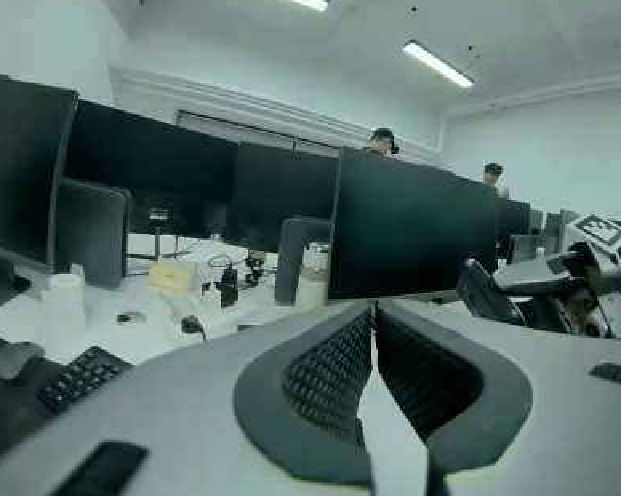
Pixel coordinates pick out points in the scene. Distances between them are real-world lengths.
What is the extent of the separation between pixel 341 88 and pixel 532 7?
112.39 inches

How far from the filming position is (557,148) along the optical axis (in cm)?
197.6

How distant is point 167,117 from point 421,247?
3.63 metres

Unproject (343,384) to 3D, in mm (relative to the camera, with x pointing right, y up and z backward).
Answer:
(11, -55, -95)

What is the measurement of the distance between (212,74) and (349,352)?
145.01 inches

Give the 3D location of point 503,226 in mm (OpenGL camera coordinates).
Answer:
(1159, 73, -1184)

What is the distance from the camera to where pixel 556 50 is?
1.39 m

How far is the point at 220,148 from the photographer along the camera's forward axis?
0.83 metres

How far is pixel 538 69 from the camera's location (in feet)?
6.13

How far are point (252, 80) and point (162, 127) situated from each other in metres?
2.84

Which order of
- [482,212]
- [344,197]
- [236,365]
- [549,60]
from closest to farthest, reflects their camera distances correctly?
1. [236,365]
2. [344,197]
3. [482,212]
4. [549,60]

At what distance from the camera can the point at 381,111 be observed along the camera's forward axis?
3.41 metres

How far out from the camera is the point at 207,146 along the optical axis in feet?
2.63

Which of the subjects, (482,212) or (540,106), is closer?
(482,212)

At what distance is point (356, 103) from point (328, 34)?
3.751ft

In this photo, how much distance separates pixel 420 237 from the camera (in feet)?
1.69

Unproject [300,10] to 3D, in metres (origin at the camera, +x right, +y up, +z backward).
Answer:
(-0.317, 2.987, -2.200)

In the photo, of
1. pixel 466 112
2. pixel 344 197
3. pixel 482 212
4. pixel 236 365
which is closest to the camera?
pixel 236 365

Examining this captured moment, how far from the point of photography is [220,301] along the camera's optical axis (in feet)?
1.94

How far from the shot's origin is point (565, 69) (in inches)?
58.90

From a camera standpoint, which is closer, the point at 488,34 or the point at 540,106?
the point at 488,34

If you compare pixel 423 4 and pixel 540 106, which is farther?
pixel 540 106

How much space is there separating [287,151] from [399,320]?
80.1cm
